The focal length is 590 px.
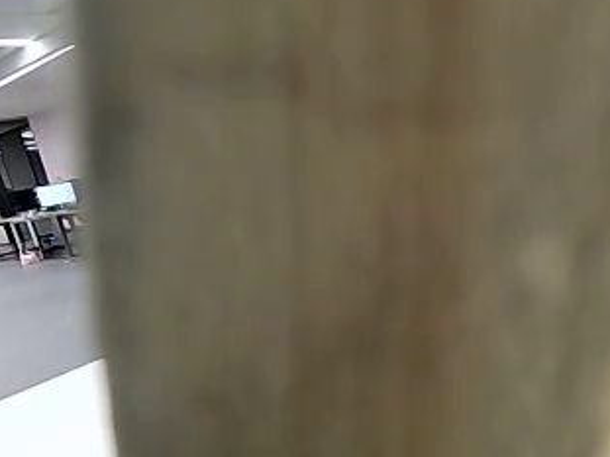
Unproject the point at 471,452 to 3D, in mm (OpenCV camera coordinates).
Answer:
(13, 17, 43)

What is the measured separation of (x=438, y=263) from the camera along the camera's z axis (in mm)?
42

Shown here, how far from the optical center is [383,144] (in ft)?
0.135

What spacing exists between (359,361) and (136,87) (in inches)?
0.95

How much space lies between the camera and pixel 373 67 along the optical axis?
0.041m

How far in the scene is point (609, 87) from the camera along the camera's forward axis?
0.040m

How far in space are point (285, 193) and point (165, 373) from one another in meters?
0.017

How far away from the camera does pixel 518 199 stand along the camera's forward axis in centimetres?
4.1

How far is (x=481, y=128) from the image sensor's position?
0.133ft

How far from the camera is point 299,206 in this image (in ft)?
0.139

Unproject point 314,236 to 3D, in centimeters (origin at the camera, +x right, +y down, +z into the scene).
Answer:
(0.1, 0.1, 4.2)

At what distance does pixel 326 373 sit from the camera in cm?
4.4

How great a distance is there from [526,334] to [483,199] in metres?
0.011

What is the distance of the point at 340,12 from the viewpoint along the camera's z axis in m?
0.041

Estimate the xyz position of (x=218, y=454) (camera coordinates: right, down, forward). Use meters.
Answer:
(-0.007, 0.018, 0.046)
